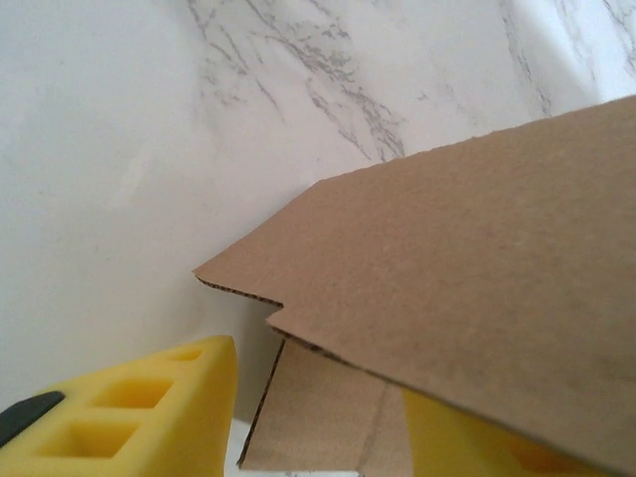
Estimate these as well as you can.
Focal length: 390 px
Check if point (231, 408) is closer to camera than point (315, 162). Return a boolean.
true

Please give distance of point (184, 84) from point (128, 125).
0.7 inches

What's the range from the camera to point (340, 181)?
4.2 inches

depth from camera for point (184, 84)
4.0 inches

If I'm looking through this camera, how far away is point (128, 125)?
3.7 inches

